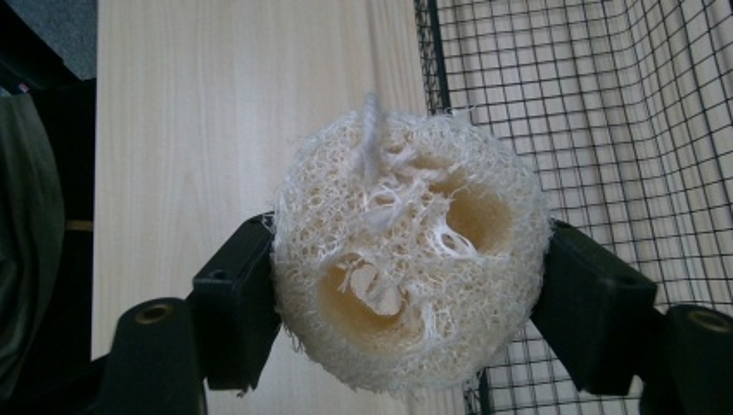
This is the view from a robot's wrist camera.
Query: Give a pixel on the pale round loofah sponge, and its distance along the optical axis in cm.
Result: (407, 255), 6.7 cm
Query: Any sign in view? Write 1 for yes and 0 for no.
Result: 0
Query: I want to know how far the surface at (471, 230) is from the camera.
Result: About 6.9 cm
